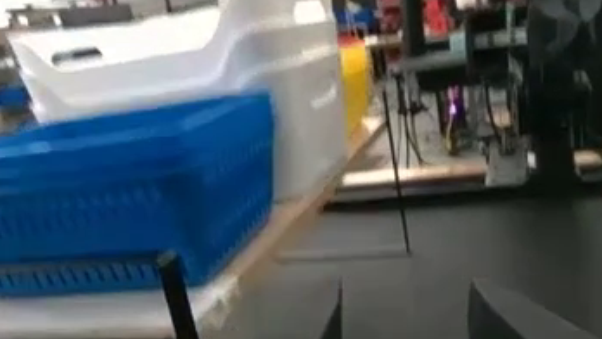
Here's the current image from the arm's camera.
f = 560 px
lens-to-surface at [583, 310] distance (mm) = 367
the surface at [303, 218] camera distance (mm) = 349
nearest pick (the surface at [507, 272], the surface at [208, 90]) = surface at [208, 90]
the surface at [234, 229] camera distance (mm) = 293
